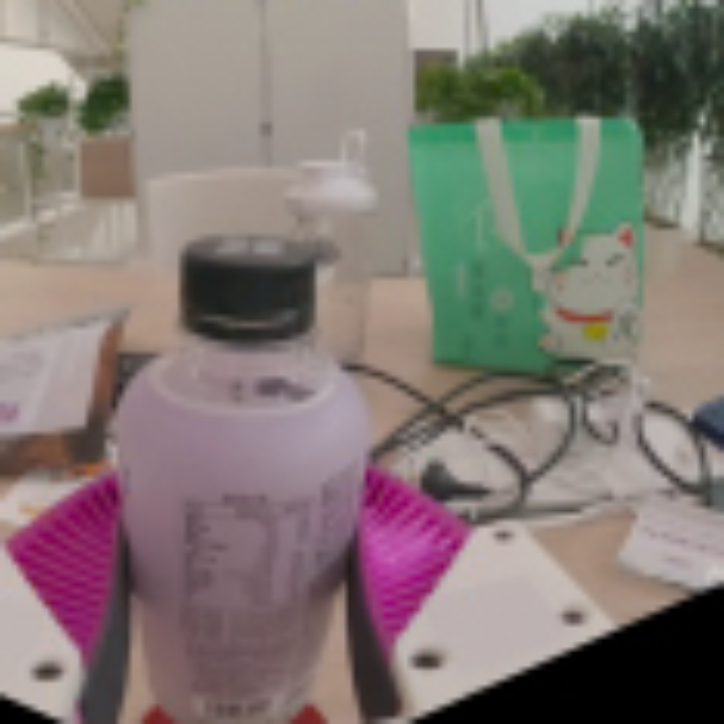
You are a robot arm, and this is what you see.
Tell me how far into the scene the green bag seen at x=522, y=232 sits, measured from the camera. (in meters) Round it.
0.50 meters

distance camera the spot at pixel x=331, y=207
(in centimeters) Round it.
48 centimeters

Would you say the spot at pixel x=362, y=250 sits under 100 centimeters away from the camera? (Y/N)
Y

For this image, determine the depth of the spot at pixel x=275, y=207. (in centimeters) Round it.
94 centimeters

